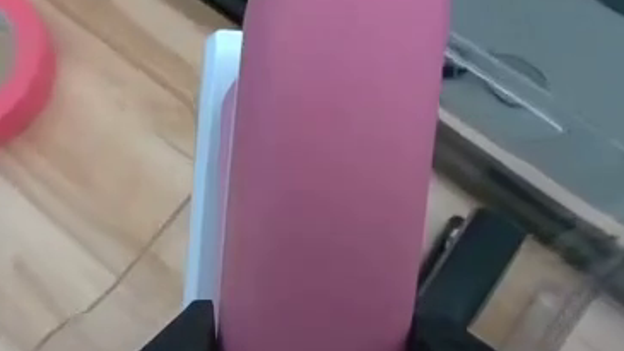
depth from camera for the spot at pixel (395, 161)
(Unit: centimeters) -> approx. 8.2 centimetres
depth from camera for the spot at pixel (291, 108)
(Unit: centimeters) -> approx. 7.9 centimetres
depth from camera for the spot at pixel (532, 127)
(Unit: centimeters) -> approx. 37.6 centimetres
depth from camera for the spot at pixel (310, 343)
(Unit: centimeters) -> approx. 8.1 centimetres
